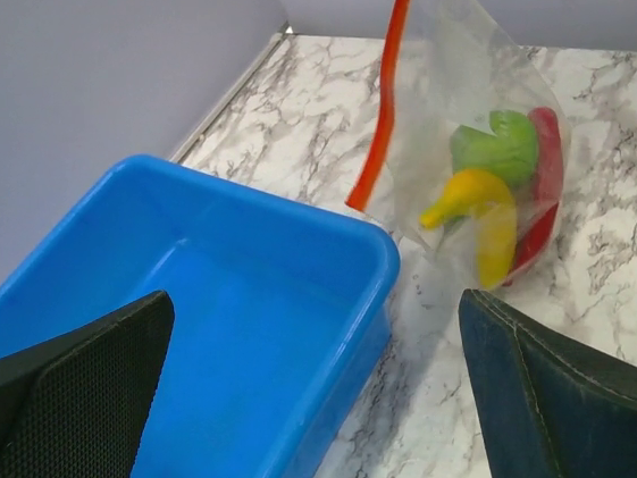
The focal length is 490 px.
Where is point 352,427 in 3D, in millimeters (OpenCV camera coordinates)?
(31, 168, 438)

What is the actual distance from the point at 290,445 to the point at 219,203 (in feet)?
0.89

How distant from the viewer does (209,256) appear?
2.039ft

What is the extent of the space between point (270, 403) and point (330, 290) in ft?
0.41

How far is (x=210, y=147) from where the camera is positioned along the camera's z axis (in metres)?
0.76

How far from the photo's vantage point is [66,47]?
2.053 feet

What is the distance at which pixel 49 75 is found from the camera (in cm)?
62.0

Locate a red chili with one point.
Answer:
[545,177]

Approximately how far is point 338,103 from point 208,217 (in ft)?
0.90

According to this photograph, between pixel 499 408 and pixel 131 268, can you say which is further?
pixel 131 268

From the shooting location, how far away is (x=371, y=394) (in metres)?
0.45

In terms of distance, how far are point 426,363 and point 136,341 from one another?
0.36 meters

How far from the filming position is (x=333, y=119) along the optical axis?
0.69 meters

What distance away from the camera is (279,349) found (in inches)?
20.01

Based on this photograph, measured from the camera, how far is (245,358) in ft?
1.70

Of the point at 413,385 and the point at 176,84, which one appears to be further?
the point at 176,84

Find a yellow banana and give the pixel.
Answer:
[483, 203]

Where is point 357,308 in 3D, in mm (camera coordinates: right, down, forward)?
(29, 51, 360)

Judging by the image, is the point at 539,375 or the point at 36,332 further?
the point at 36,332
